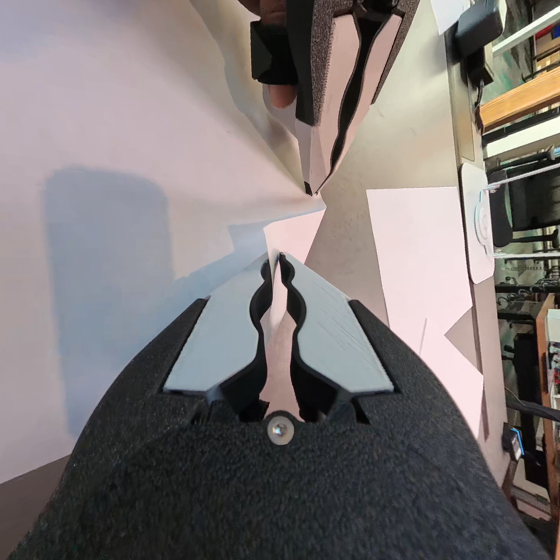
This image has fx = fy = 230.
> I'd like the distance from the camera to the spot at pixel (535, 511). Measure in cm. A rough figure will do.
About 211 cm
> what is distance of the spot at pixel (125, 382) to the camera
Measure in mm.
About 65 mm
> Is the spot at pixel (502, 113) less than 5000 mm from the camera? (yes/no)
Yes
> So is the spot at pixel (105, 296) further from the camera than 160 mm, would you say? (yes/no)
No
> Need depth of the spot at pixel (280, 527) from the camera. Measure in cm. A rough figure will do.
About 4 cm
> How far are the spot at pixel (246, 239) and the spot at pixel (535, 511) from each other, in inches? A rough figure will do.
About 145 in
